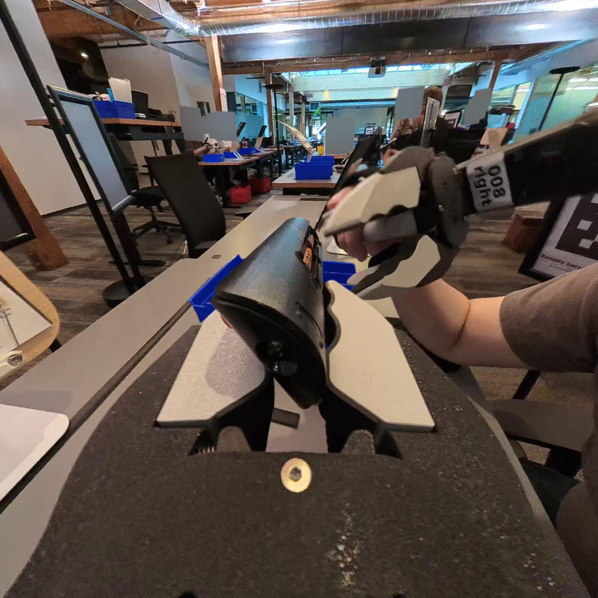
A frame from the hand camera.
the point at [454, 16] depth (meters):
4.01
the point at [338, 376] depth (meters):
0.08
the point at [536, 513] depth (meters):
0.27
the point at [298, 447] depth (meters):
0.33
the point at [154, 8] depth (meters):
3.73
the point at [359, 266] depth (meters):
0.76
